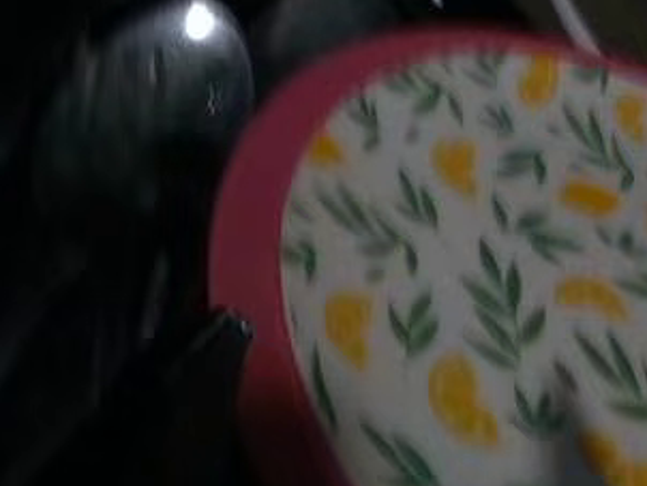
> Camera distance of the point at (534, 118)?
9.5 inches.
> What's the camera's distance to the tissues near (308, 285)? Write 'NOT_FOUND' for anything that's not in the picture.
NOT_FOUND
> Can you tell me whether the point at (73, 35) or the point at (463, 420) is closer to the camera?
The point at (463, 420).
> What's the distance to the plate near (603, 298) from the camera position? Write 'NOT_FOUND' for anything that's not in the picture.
7.8 inches.
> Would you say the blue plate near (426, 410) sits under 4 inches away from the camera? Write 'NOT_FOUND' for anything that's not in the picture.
NOT_FOUND
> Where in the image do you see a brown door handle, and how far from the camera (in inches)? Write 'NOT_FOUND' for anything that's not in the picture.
NOT_FOUND
